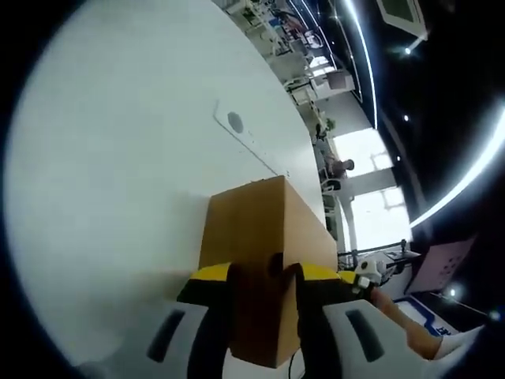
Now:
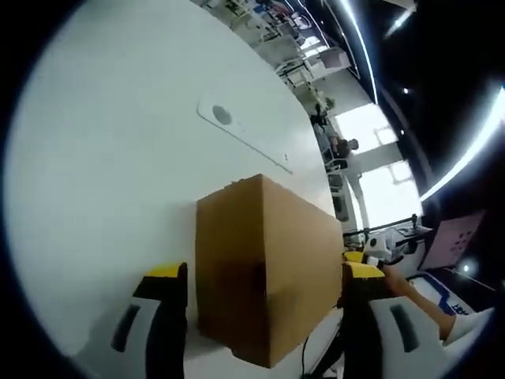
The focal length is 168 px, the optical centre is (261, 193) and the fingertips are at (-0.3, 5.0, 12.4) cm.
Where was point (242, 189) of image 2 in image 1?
[264, 188]
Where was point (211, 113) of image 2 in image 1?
[227, 119]
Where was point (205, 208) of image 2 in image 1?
[219, 204]
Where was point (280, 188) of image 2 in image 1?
[294, 192]
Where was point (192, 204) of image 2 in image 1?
[204, 199]
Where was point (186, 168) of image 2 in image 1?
[200, 167]
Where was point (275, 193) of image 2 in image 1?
[292, 195]
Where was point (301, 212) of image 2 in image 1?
[308, 219]
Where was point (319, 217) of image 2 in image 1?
[320, 229]
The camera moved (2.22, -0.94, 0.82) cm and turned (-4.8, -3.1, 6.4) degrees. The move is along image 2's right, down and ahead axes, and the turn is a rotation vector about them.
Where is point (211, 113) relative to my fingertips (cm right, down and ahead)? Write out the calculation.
Match in image 1: (227, 119)
Lens distortion: too large to triangulate
Depth ~ 24.4 cm
Right of the camera ~ -8.2 cm
Down from the camera ~ -13.2 cm
Offset = (right, down, depth) - fingertips = (-8.2, -13.2, 24.4) - (-0.3, 5.0, 12.4) = (-7.9, -18.2, 12.0) cm
Is that point where the fingertips would close? no
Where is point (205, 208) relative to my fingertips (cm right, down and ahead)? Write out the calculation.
Match in image 1: (219, 204)
Lens distortion: small
Corrected for the turn = (219, 204) rotated by (4.8, 3.1, -6.4) degrees = (229, 194)
Shift in x = 229 - 205 = 24 px
Pixels from centre = 229 - 261 = -32 px
Depth = (focal length * move right - pixels from centre * move ahead) / shift = (168 * 2.22 - (-32) * 0.82) / 24 = (372.96 - (-26.24)) / 24 = 399.2 / 24 = 16.6 cm
Right of the camera ~ -5.8 cm
Down from the camera ~ 1.6 cm
Offset = (right, down, depth) - fingertips = (-5.8, 1.6, 16.6) - (-0.3, 5.0, 12.4) = (-5.5, -3.4, 4.2) cm
Is that point where the fingertips would close? no
